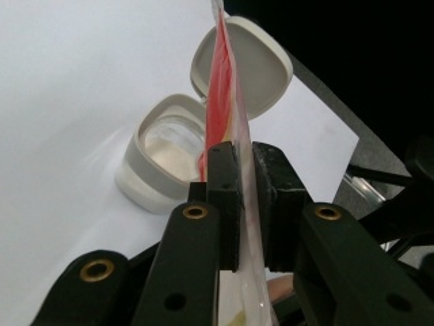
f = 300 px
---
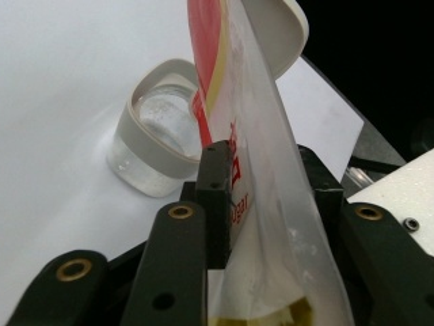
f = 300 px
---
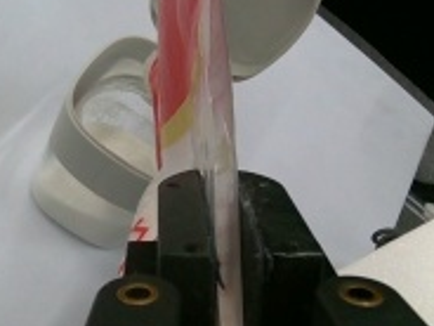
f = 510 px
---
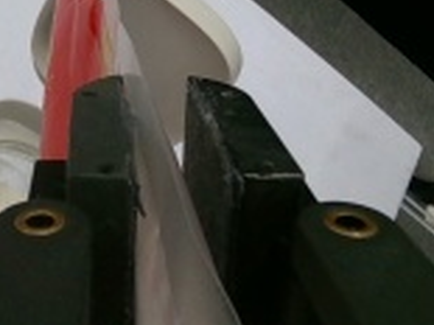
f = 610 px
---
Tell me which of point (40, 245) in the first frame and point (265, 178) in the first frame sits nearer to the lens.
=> It's point (265, 178) in the first frame.
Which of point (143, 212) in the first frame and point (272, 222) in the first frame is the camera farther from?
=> point (143, 212) in the first frame
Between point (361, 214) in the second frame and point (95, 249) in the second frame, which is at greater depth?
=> Point (95, 249) in the second frame is farther.
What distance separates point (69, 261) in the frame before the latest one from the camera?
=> 301 millimeters.
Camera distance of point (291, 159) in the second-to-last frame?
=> Around 421 millimeters.
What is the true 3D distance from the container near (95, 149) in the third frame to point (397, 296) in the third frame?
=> 175 millimeters
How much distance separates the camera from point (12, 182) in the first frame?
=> About 263 millimeters from the camera.
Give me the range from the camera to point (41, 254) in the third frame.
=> Somewhere near 294 millimeters.
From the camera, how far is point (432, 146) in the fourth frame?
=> 1553 millimeters or so.
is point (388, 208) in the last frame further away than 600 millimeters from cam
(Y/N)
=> N
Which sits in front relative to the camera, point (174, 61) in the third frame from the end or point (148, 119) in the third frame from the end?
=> Point (174, 61) in the third frame from the end sits closer.
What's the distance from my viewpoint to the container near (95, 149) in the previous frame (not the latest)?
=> I'd estimate 228 millimeters.
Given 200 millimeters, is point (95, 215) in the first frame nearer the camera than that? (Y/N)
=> N
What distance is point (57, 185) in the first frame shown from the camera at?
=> Depth: 278 millimeters.
